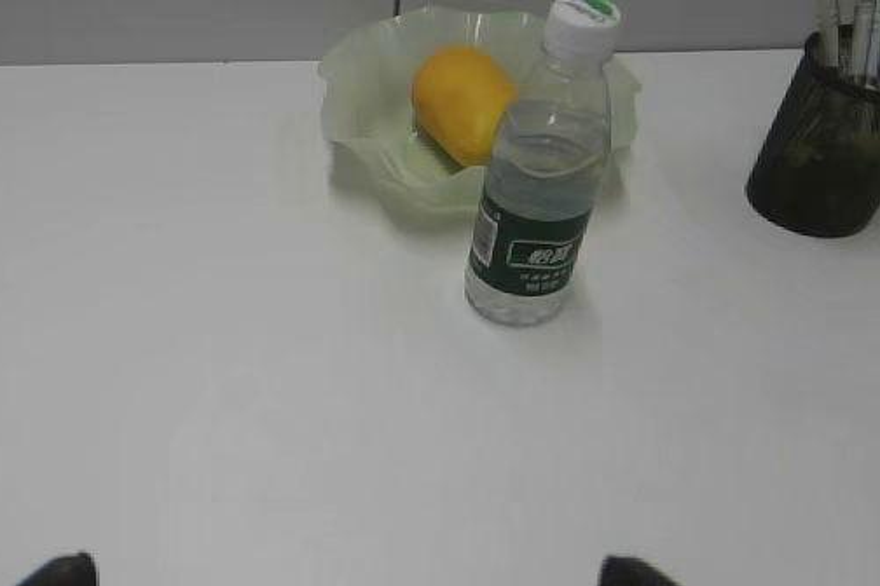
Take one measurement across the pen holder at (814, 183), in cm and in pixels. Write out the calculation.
Physical span ~ 9.2 cm
Edge pixels: (797, 231), (858, 86)
Span in the image = sqrt((858 - 797)**2 + (231 - 86)**2) = 157 px
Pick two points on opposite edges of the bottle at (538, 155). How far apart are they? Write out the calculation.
Physical span ~ 5.4 cm
Edge pixels: (495, 143), (602, 175)
Span in the image = sqrt((602 - 495)**2 + (175 - 143)**2) = 112 px
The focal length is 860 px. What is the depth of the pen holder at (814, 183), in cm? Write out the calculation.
Depth = focal length * physical span / span in the image = 860 * 9.2 / 157 = 50.4 cm
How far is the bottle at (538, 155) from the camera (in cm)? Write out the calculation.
Depth = focal length * physical span / span in the image = 860 * 5.4 / 112 = 41.5 cm
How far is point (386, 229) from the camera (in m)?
0.54
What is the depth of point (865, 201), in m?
0.53
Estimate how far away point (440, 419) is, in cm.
43.8
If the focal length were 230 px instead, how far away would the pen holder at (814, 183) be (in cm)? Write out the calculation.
Depth = focal length * physical span / span in the image = 230 * 9.2 / 157 = 13.5 cm
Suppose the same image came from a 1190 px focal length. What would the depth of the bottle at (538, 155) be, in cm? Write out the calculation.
Depth = focal length * physical span / span in the image = 1190 * 5.4 / 112 = 57.4 cm
